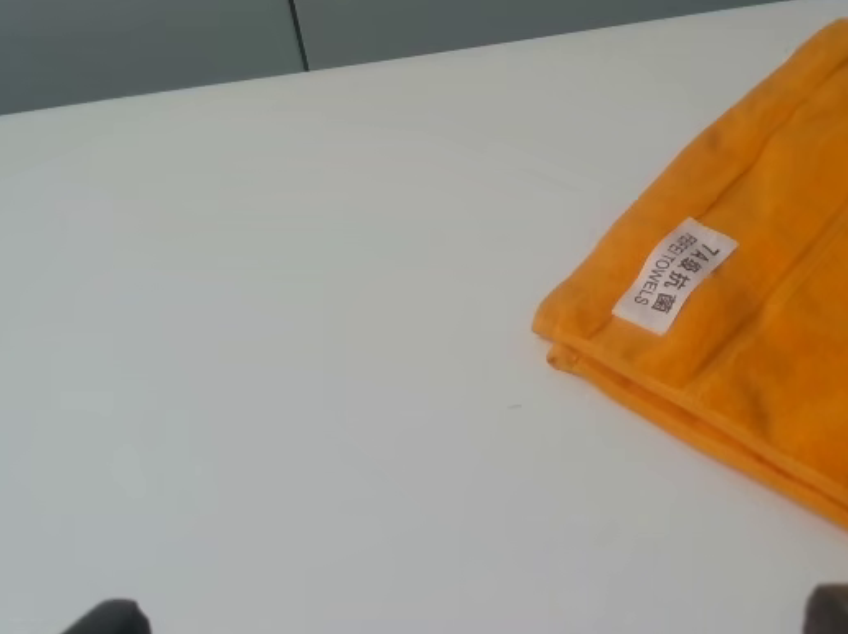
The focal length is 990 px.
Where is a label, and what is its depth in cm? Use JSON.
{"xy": [674, 274], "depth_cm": 49.5}
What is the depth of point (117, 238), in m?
0.574
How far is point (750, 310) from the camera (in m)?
0.483
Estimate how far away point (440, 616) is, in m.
0.408
